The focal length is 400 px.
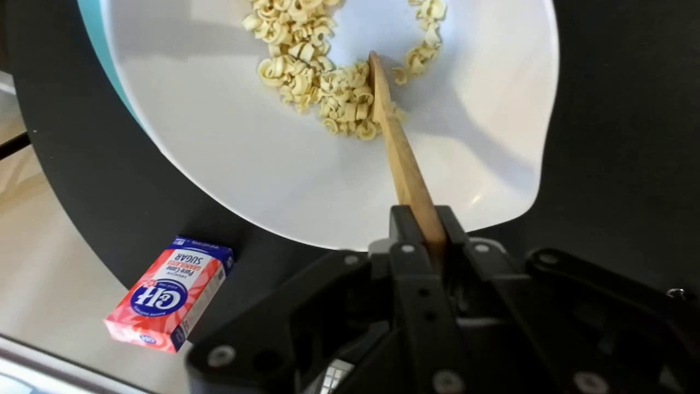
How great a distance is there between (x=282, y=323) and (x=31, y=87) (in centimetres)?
63.6

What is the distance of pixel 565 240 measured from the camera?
0.47 meters

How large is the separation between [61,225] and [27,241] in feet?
0.28

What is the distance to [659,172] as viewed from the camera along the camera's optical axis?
39.8 cm

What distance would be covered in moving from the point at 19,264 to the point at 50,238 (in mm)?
93

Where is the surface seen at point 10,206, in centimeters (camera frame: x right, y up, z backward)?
(-97.7, -2.5, -114.6)

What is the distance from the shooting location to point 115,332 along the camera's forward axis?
53.2 centimetres

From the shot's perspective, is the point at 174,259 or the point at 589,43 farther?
the point at 174,259

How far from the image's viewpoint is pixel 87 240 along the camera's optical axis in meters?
0.73

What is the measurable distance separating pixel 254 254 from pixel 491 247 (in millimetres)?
548

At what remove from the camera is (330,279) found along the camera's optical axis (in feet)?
0.36

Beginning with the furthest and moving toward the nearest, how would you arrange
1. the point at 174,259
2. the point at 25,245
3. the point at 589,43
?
1. the point at 25,245
2. the point at 174,259
3. the point at 589,43

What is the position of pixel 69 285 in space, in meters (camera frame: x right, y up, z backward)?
(-0.714, -0.222, -1.013)

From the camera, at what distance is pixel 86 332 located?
94.7cm

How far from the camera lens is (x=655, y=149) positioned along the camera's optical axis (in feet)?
1.26

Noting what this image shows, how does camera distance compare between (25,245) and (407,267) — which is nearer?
(407,267)

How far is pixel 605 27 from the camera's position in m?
0.34
